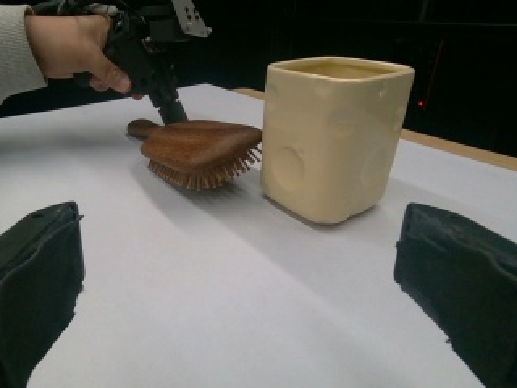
Which has more distance from the camera: the brown wooden brush or the cup?

the brown wooden brush

Check whether the cup measures more than 56 millimetres from side to side. Yes or no?

yes

